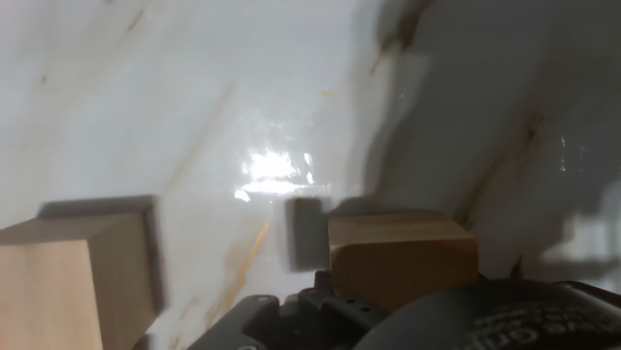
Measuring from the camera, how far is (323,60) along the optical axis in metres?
0.219

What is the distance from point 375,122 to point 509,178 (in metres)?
0.075

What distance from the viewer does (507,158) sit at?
0.225 meters

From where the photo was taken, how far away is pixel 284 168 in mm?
227

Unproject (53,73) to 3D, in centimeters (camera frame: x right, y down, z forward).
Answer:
(-13.2, -5.2, 22.1)

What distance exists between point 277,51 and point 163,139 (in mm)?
74

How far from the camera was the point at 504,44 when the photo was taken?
0.218m

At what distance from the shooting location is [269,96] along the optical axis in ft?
0.729

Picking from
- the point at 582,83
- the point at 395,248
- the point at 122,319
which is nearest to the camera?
the point at 395,248

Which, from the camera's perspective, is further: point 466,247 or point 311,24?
point 311,24

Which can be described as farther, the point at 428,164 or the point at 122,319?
the point at 428,164

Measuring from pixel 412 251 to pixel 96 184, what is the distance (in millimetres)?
165

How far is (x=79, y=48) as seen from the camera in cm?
22.0

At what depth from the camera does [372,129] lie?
224mm

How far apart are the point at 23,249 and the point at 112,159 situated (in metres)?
0.066

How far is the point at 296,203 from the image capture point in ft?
0.754

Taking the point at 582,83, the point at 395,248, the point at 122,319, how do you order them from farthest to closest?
the point at 582,83 → the point at 122,319 → the point at 395,248

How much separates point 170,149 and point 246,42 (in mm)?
67

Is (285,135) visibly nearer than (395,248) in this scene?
No

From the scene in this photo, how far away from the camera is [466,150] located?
0.225 metres

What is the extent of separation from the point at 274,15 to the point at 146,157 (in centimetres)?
9.7

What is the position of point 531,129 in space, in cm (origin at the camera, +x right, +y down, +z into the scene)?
(10.9, -2.4, 22.3)

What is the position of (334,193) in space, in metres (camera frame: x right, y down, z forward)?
(0.009, 0.009, 0.229)
